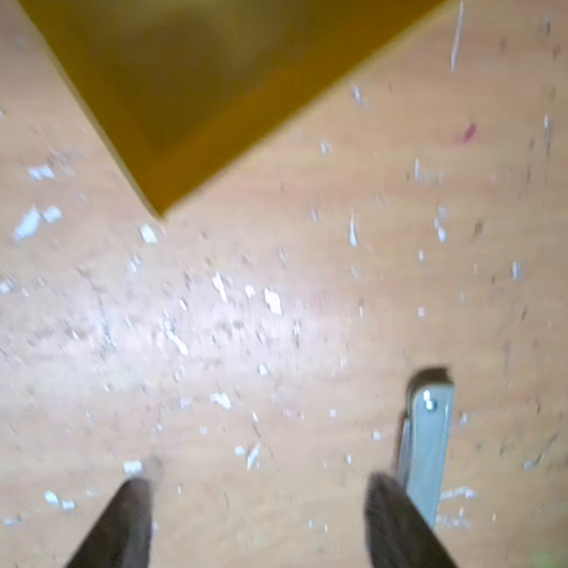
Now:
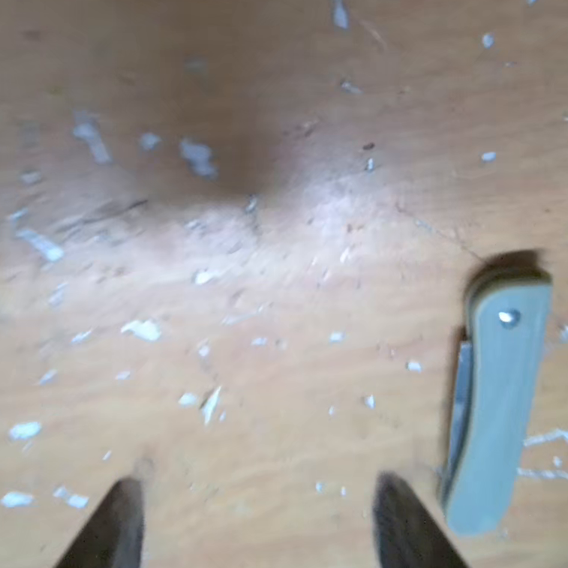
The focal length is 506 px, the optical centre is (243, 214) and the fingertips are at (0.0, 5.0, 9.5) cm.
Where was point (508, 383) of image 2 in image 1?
[430, 449]
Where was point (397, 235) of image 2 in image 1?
[372, 352]
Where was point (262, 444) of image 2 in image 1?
[279, 487]
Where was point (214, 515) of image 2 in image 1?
[239, 544]
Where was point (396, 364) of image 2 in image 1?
[366, 433]
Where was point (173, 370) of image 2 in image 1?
[235, 429]
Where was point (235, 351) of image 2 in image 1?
[273, 419]
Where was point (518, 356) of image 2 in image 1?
[436, 430]
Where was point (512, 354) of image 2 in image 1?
[433, 429]
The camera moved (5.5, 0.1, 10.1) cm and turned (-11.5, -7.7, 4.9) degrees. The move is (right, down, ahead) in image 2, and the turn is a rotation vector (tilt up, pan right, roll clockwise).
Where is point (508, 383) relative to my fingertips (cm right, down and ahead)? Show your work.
In image 1: (430, 449)
Lens distortion: small, but non-square pixels can throw off triangulation
Depth by eye ≈ 15.0 cm
Right of the camera ≈ 7.8 cm
Down from the camera ≈ 4.7 cm
Offset = (right, down, depth) − fingertips = (7.8, 4.7, 15.0) − (0.0, 5.0, 9.5) = (7.8, -0.3, 5.5) cm
Would the fingertips close on that exact spot? no
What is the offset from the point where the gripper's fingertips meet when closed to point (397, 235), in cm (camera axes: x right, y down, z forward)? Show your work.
In image 1: (372, 352)
Lens distortion: small
With the camera's turn undone = (372, 352) rotated by (11.5, 7.7, -4.9) degrees = (449, 236)
Parallax in x = 449 − 397 = 52 px
Pixels from centre = 449 − 243 = 206 px
Depth = (focal length × move right − pixels from centre × move ahead) ÷ parallax = (506 × 5.5 − 206 × 10.1) ÷ 52 = (2783 − 2080.6) ÷ 52 = 702.4 ÷ 52 = 13.5 cm
Right of the camera = (x − centre x) × depth ÷ focal length = (397 − 243) × 13.5 ÷ 506 = 4.1 cm
Down from the camera = (y − centre y) × depth ÷ focal length = (235 − 214) × 13.5 ÷ 506 = 0.6 cm
Offset = (right, down, depth) − fingertips = (4.1, 0.6, 13.5) − (0.0, 5.0, 9.5) = (4.1, -4.4, 4.0) cm
Would the fingertips close on that exact spot? no
